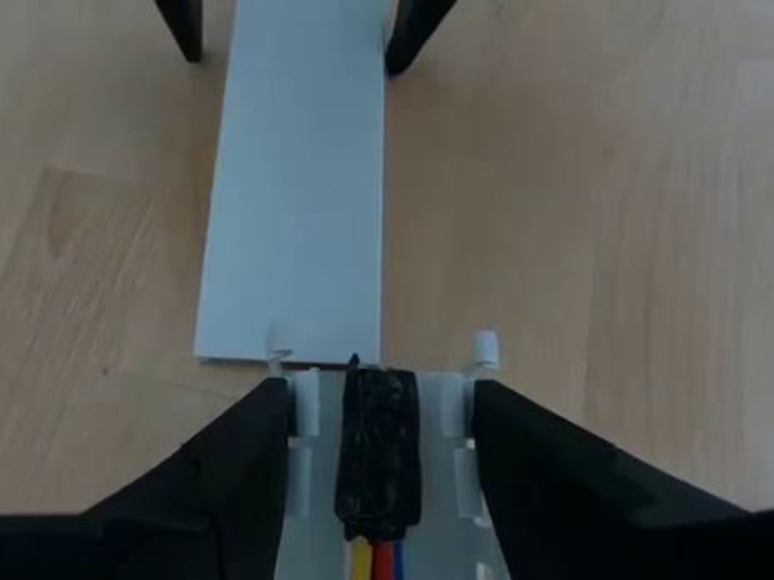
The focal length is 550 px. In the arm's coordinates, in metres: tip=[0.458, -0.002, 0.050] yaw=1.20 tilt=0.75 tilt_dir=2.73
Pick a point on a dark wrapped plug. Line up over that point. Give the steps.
Dark wrapped plug: pixel (374, 445)
Where the gripper would land: (372, 405)
Error right in the image ≈ 0.001 m
Error up in the image ≈ -0.008 m
Image right, in the arm's axes = (cos(yaw), sin(yaw)) = (cos(1.20), sin(1.20)) = (0.362, 0.932)
Image up, in the arm's axes = (-sin(yaw), cos(yaw)) = (-0.932, 0.362)
Move = error right · image right + error up · image up = 0.001 · (0.362, 0.932) + (-0.008) · (-0.932, 0.362) = (0.008, -0.002) m
Target = tip + move = (0.458, -0.002) + (0.008, -0.002) = (0.466, -0.004) m
Distance to move = √(0.008² + (-0.002)²) = 0.008 m
Lined up already (within 0.02 m)? 0.008 < 0.02, so yes
